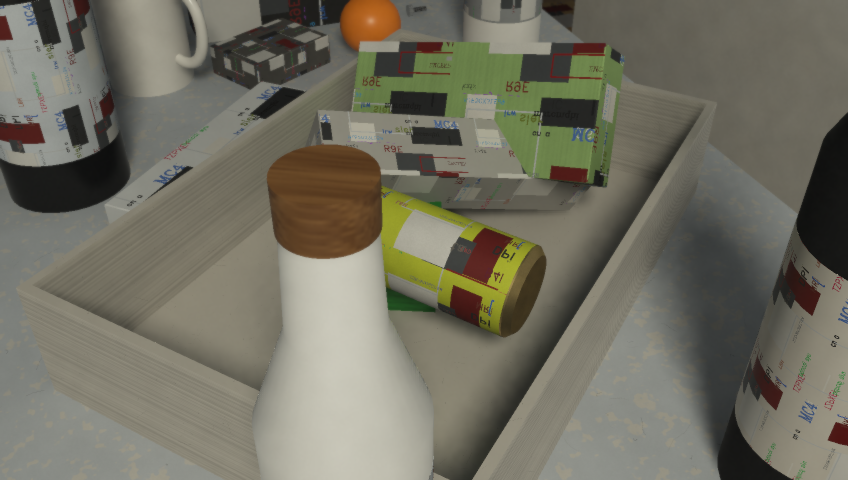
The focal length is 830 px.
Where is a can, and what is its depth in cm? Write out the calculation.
Position in the image: (459, 264)
Edges: (434, 307), (468, 218)
Size in the image = √((468 - 434)² + (307 - 218)²) = 95 px
Actual size ≈ 5.2 cm
Distance = focal length × actual size / size in the image = 830 × 5.2 / 95 = 45.4 cm
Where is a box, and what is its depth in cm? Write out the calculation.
Position in the image: (270, 54)
Edges: (219, 75), (324, 34)
Size in the image = √((324 - 219)² + (75 - 34)²) = 113 px
Actual size ≈ 10.6 cm
Distance = focal length × actual size / size in the image = 830 × 10.6 / 113 = 77.9 cm
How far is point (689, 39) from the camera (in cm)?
98.6
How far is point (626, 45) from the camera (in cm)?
111.6
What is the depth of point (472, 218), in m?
0.596
